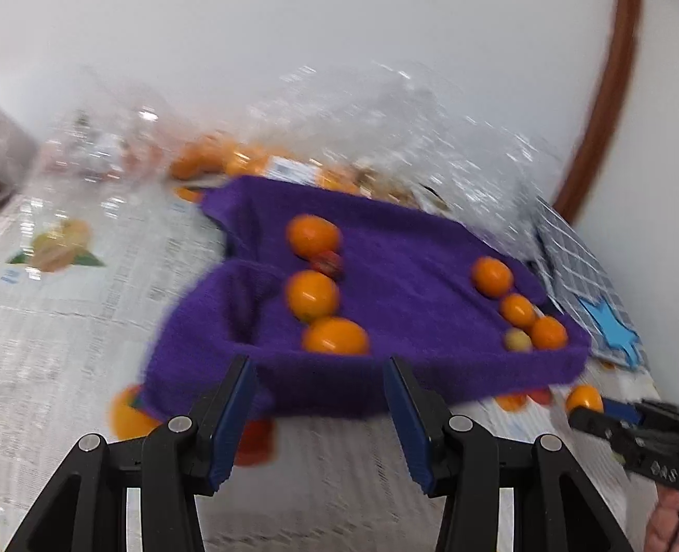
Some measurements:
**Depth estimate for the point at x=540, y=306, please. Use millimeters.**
311

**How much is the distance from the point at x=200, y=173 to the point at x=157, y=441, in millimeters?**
342

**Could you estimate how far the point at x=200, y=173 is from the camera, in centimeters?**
33.9

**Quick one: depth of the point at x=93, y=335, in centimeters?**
14.2

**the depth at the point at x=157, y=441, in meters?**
0.062

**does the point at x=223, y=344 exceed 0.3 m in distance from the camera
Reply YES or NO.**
NO

